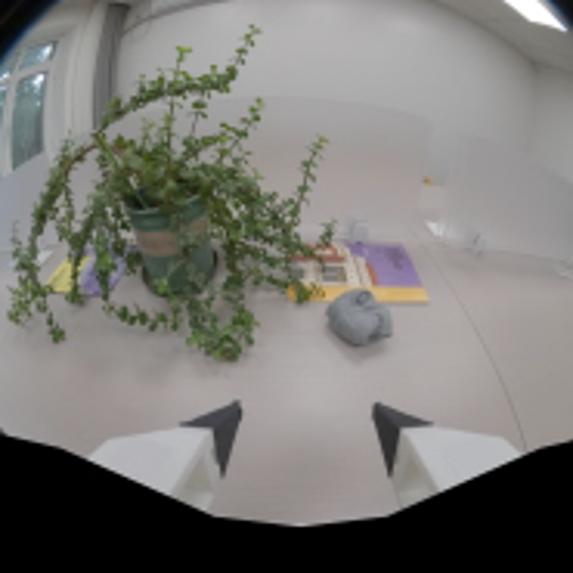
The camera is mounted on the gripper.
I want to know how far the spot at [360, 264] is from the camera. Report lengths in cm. Maybe 52.4 cm.
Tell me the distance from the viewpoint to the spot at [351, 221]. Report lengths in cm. The camera is 57.3 cm from the spot at [351, 221].
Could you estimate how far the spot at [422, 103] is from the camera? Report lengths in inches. Roughly 61.8 in from the viewpoint.
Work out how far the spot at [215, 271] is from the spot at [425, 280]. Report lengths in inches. Roughly 16.5 in.
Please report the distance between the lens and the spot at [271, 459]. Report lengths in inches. Depth: 9.8 in.
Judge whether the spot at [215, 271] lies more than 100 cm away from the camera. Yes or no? no
